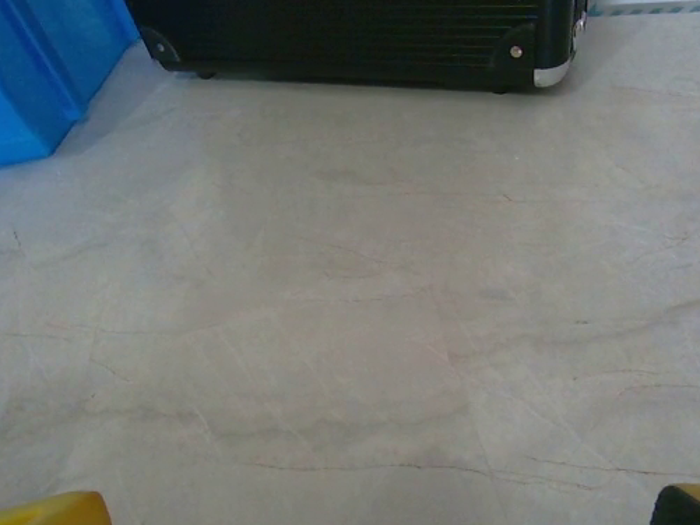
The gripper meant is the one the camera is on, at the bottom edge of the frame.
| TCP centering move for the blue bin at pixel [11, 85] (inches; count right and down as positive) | (-9, -2) |
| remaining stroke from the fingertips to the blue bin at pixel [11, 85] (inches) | 11 |
